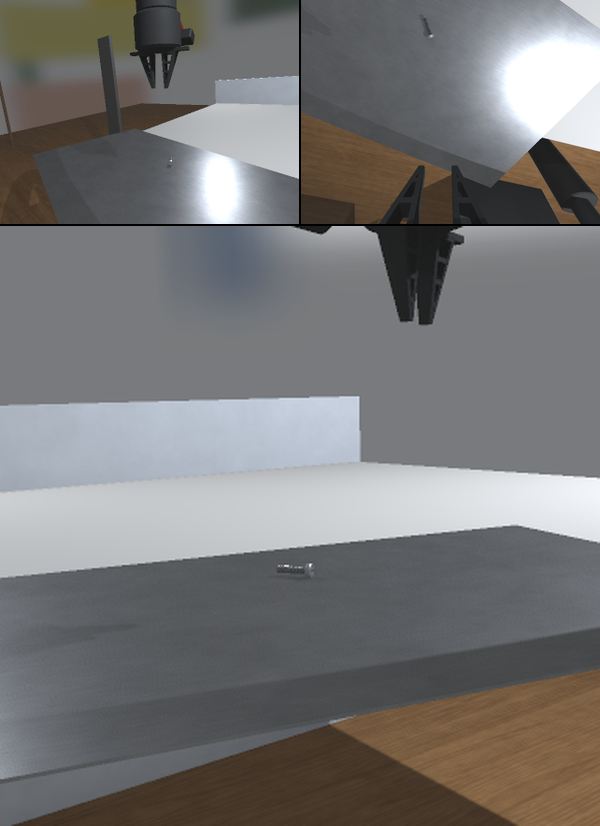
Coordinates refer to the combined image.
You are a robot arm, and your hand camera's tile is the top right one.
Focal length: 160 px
lens-to-bolt @ (427, 28) distance	24.3cm
distance camera to the spot at pixel (309, 220)	138.6cm
point-to-point distance the spot at pixel (442, 6)–the bolt @ (427, 28)	3.9cm
the spot at pixel (359, 186) / the spot at pixel (541, 185) distance	162.7cm
estimated depth of the spot at pixel (538, 193)	136.5cm
